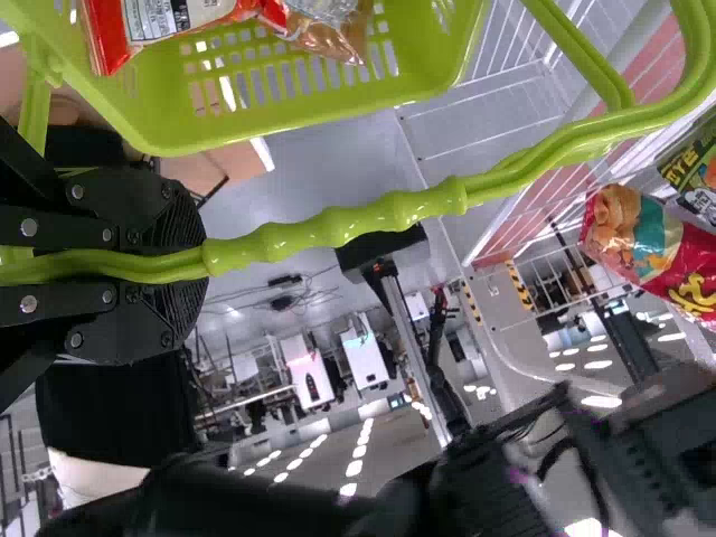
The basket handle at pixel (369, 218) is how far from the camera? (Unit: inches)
6.5in
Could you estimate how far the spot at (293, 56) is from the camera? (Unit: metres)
0.338m
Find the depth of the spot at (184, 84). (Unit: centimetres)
33.0cm
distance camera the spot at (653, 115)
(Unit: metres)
0.161m
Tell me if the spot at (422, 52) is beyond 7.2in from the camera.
yes
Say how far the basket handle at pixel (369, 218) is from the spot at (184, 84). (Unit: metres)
0.244m
